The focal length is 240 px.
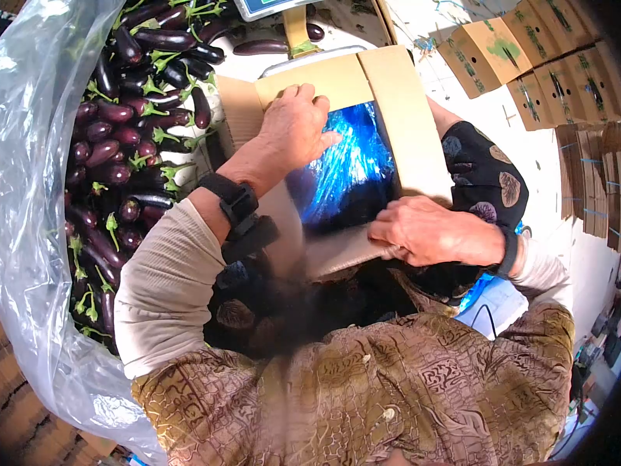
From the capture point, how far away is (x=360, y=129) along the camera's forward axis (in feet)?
1.20

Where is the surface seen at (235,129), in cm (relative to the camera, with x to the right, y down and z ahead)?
(-9.6, -13.5, 28.0)

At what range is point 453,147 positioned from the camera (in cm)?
40.5

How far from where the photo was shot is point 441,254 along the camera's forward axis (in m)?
0.24

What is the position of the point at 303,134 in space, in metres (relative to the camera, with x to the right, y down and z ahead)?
(-0.006, -0.111, 0.252)

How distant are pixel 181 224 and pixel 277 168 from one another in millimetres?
110

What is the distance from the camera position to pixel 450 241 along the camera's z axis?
0.23 m

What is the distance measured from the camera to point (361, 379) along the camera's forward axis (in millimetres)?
223

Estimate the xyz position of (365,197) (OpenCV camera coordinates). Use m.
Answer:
(0.100, -0.062, 0.416)

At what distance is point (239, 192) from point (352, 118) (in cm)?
25.0

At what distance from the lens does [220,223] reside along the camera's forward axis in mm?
208

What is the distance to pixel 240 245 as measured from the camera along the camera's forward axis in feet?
0.81

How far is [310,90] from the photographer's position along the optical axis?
280 millimetres

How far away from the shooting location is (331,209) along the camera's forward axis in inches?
16.54

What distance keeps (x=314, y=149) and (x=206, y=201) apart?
142mm

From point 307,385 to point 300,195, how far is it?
28.6cm

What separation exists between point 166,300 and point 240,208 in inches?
4.34
